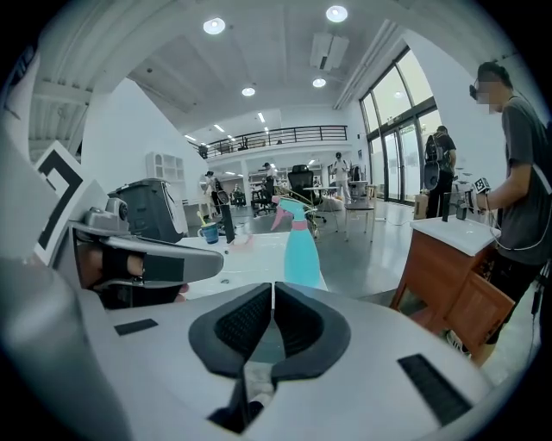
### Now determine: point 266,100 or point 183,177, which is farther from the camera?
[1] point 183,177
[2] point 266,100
[2] point 266,100

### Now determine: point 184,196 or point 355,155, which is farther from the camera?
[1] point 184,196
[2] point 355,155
[2] point 355,155

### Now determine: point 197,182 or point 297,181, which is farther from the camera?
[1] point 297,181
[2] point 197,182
[2] point 197,182

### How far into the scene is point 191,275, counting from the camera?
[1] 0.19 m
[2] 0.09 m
[2] 0.09 m

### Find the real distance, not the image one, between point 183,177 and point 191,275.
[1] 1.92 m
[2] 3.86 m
[2] 3.86 m

